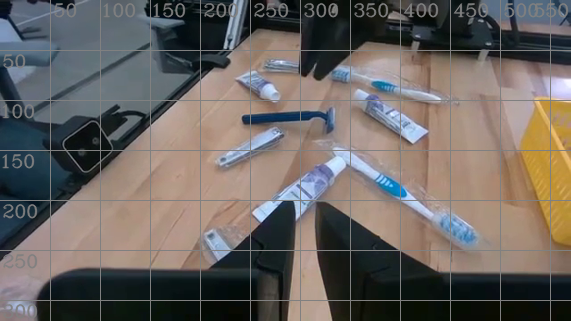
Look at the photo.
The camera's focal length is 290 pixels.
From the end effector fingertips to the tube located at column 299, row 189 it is 16.2 centimeters.
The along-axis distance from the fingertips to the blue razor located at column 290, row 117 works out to 26.0 centimeters.
